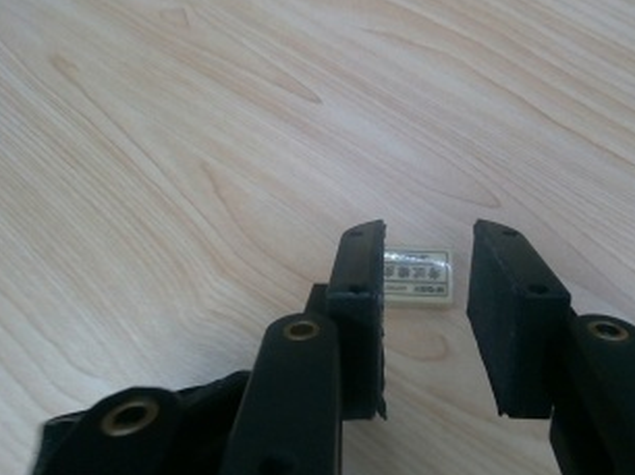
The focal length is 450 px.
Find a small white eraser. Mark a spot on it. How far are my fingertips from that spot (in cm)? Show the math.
Where the fingertips would meet: at (418, 266), depth ~ 11.2 cm
Small white eraser: at (418, 278), depth ~ 17.1 cm
Ahead = object depth - fingertip depth = 17.1 - 11.2 = 5.9 cm
Right of the fingertips ~ 0.4 cm
Down from the fingertips ~ 0.8 cm
Distance = sqrt(ahead**2 + right**2 + down**2) = sqrt(5.9**2 + 0.4**2 + 0.8**2) = 6.0 cm
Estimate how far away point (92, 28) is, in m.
0.246
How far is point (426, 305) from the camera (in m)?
0.175
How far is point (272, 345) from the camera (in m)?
0.070
